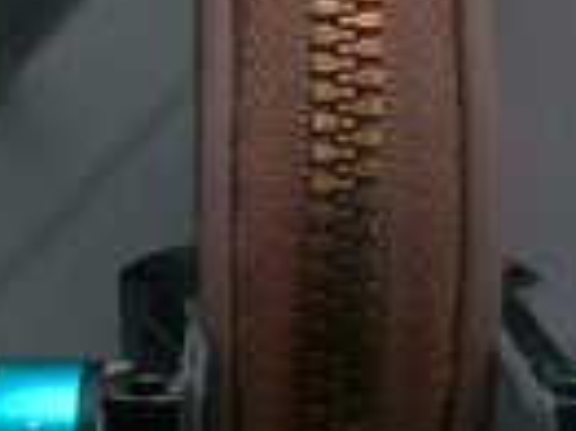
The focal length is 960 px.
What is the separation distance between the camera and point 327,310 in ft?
0.287

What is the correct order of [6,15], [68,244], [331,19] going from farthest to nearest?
1. [6,15]
2. [68,244]
3. [331,19]

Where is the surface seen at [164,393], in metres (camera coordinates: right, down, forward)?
(-0.011, 0.015, 0.081)

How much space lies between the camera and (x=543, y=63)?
0.193 meters

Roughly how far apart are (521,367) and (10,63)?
0.144 m

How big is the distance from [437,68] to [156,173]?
102mm

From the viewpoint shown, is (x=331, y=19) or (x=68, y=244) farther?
(x=68, y=244)

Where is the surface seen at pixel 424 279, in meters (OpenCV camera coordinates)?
(0.012, 0.006, 0.088)

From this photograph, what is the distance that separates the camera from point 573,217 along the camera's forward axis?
17.5 cm

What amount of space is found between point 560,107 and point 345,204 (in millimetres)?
113

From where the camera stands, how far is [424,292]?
88 mm

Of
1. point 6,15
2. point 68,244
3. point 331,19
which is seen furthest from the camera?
point 6,15

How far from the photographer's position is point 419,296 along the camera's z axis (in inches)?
3.46

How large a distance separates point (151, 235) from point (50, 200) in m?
0.022

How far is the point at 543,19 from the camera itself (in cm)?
19.9

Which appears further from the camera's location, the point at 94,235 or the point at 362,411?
the point at 94,235

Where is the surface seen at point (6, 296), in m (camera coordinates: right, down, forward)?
(-0.051, 0.015, 0.171)

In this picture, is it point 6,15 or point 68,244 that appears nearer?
point 68,244

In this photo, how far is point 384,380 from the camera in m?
0.089

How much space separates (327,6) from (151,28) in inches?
4.76

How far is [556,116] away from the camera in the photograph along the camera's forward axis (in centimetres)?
18.6

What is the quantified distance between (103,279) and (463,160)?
97 millimetres

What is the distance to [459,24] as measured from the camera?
91 millimetres
